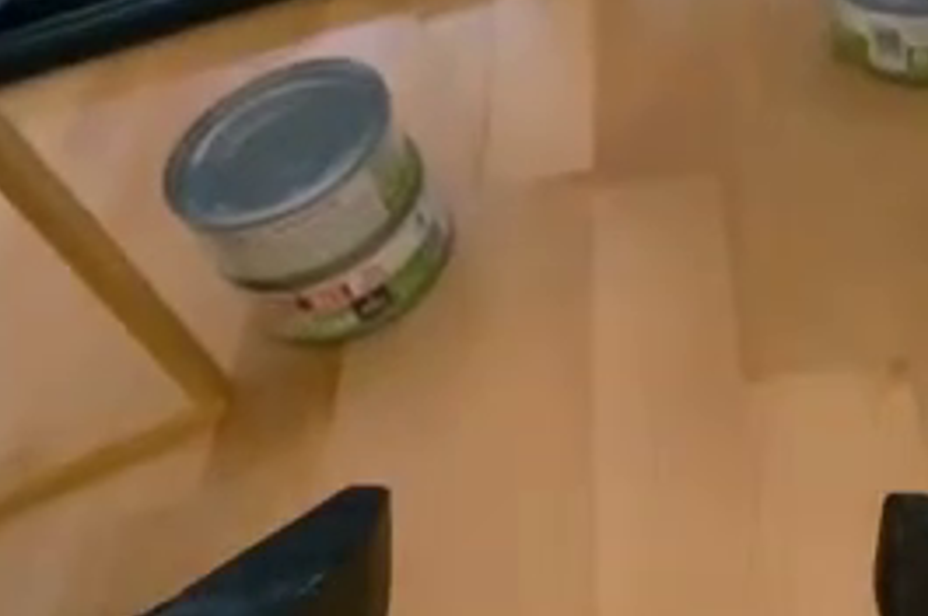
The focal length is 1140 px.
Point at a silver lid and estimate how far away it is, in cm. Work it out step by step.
Location: (288, 138)
Endpoints: (167, 199), (386, 89)
Span in the image = √((386 - 167)² + (199 - 89)²) = 245 px
Real span ≈ 8.4 cm
Depth = focal length × real span / span in the image = 1140 × 8.4 / 245 = 39.1 cm
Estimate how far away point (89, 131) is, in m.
0.57
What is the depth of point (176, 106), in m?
0.56
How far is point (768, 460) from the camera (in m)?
0.32
